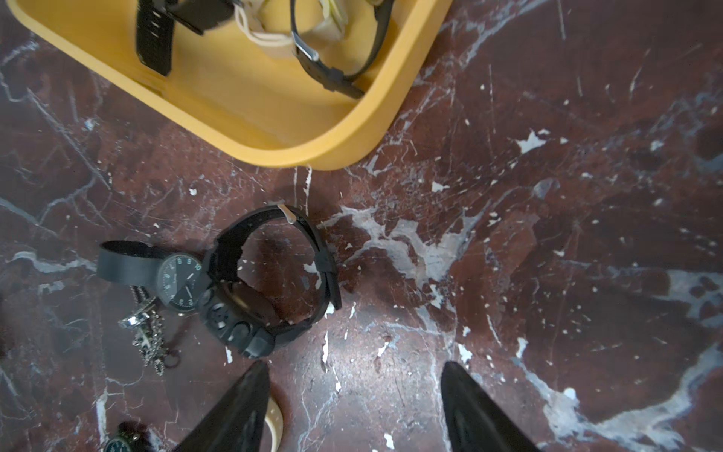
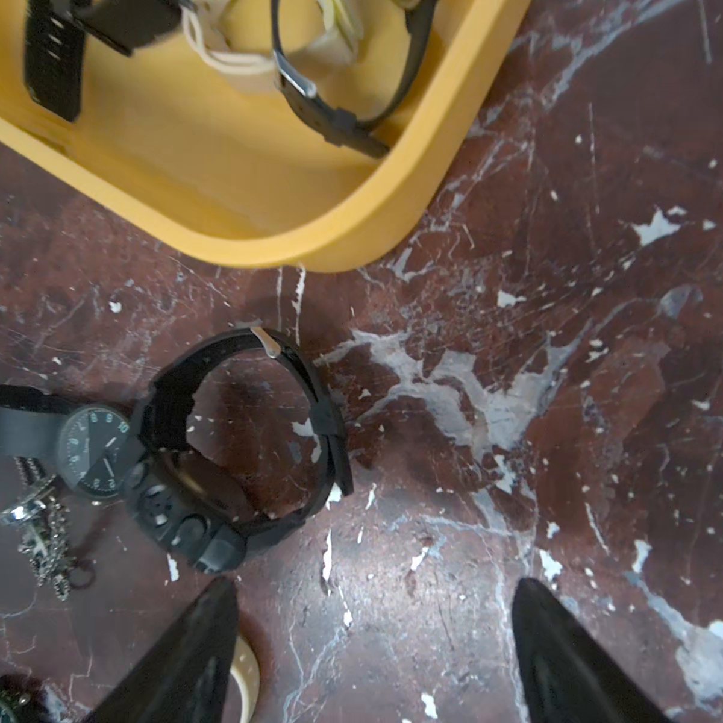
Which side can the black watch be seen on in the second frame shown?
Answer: Left.
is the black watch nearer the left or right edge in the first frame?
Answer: Left.
